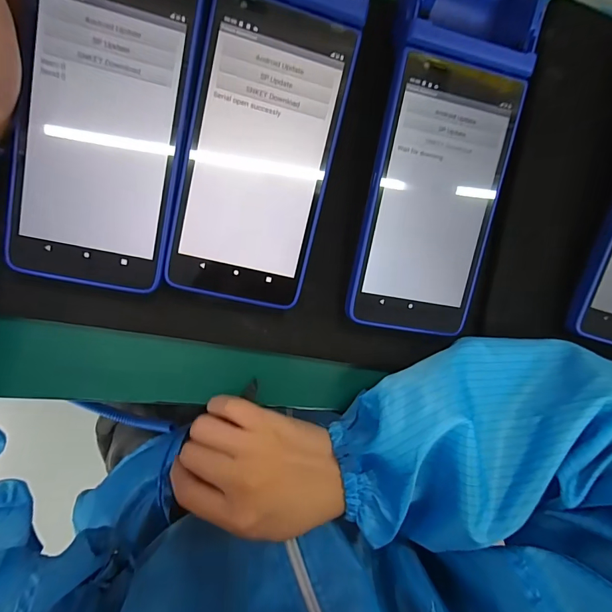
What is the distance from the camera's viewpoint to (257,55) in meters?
0.200

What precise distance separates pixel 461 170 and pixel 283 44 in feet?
0.410

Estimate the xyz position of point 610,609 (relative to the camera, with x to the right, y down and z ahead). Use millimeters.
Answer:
(148, 147, 191)

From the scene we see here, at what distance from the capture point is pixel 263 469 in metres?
0.231

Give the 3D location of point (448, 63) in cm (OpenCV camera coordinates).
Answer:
(8.3, -14.1, 21.3)

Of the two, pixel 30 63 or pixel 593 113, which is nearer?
pixel 30 63

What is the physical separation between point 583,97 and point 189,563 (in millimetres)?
399

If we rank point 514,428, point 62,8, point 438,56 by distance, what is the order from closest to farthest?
point 62,8
point 438,56
point 514,428

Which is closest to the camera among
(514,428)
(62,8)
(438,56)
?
(62,8)

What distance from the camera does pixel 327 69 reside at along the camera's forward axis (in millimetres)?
205

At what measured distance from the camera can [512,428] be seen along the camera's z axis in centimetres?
24.0

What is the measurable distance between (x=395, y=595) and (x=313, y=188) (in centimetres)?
25.1

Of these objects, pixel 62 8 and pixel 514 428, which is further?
pixel 514 428

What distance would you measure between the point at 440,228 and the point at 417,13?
0.121 m

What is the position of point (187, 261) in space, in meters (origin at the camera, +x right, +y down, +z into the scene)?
(-0.068, -0.026, 0.222)

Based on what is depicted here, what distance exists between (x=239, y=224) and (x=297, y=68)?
0.091 m

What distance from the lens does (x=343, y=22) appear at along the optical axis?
0.655 ft

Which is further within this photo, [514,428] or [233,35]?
[514,428]

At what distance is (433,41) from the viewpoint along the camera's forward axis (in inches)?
8.22

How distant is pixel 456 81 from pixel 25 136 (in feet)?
0.774

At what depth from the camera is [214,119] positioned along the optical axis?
0.206 m

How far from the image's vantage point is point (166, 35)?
0.192 m

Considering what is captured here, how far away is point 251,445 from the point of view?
0.772 ft
